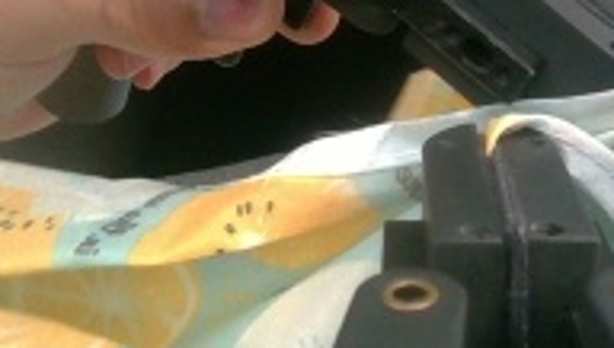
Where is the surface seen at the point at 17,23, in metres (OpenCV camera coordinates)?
(-0.052, -0.028, 0.135)

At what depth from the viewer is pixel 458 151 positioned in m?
0.10

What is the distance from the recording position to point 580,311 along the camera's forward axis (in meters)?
0.07

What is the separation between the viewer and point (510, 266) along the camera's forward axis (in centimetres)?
7.9

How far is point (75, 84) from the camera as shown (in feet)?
0.60

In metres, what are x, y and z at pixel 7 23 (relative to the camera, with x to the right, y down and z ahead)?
(-0.054, -0.028, 0.136)

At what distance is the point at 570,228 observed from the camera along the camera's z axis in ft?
0.26

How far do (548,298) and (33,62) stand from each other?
114 mm

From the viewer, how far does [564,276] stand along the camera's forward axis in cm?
7.7

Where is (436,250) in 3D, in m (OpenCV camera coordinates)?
(0.015, 0.009, 0.079)

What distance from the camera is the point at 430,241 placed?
80 millimetres

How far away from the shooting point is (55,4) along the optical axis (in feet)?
0.42

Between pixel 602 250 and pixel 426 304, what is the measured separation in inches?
0.97

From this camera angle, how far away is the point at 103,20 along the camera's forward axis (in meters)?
0.13
